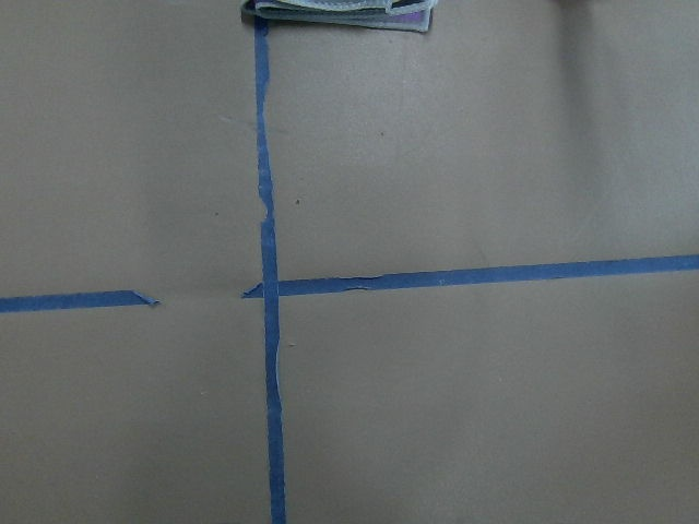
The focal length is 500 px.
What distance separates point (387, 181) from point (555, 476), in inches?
8.7 inches
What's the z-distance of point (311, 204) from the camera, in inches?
13.4 inches
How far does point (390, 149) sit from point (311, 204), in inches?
2.6 inches
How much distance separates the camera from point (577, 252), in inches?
13.3 inches
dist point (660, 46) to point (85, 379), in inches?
17.8 inches
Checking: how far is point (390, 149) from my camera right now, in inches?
13.6 inches
